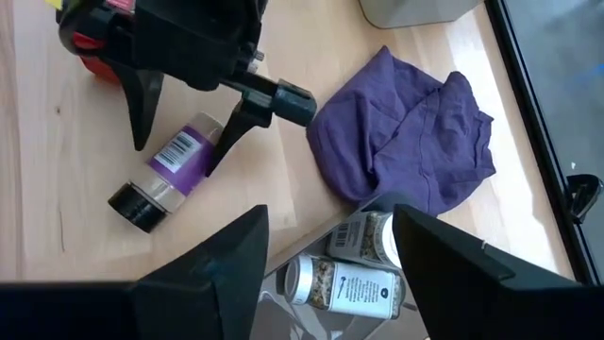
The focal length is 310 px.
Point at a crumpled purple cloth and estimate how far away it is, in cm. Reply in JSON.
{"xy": [406, 123], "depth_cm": 37.1}
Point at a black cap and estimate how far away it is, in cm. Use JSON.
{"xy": [139, 207], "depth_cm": 24.6}
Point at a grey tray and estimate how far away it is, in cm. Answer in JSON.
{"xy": [283, 307], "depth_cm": 30.0}
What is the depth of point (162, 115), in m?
0.308
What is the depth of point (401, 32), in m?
0.430
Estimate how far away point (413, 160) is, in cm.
36.9
